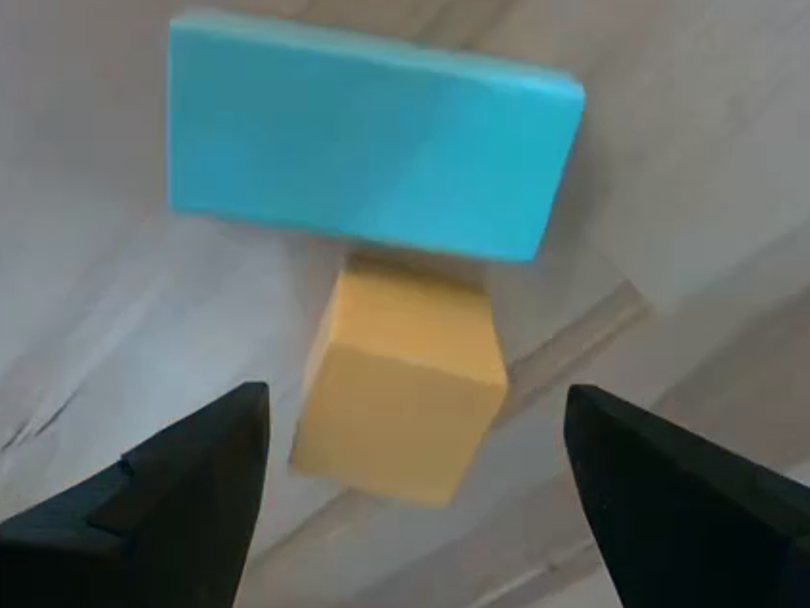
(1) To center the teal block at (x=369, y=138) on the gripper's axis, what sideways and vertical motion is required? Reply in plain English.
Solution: For a straight-on approach to the teal block at (x=369, y=138), shift the end effector 0.01 meters to the left and 0.05 meters up.
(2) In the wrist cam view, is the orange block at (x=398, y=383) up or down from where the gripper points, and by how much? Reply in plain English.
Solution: In the eye-in-hand camera, the up/down gap between the gripper's aim and the orange block at (x=398, y=383) is 0.01 meters up.
